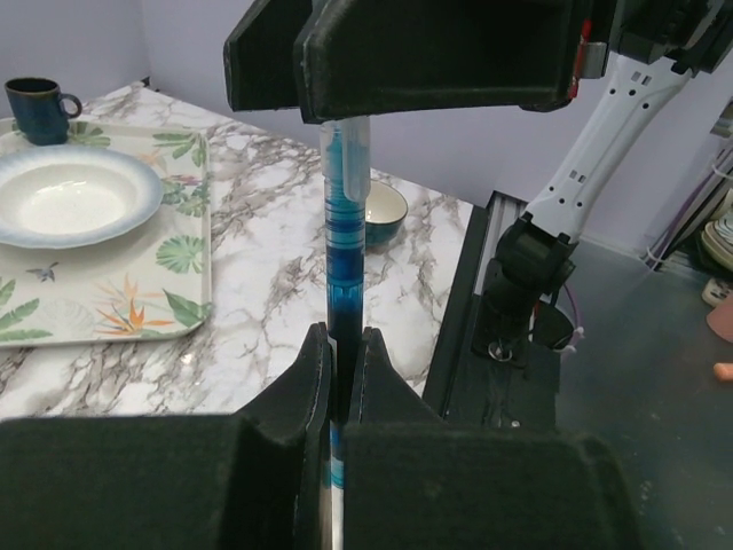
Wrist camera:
1. Is the distance from the camera to the spot at (510, 97) smaller than the distance from the camera to the spot at (441, 298)? Answer in JSON.
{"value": true}
2. Distance of the spot at (441, 298) relative to the spot at (486, 45)? Use meters. Answer in JSON.
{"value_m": 0.523}
3. Quick one: depth of the spot at (486, 45)? Use meters. Answer in JSON.
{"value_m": 0.100}
4. What's the camera's distance to the spot at (138, 70)? Use meters. Answer in JSON.
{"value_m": 0.889}
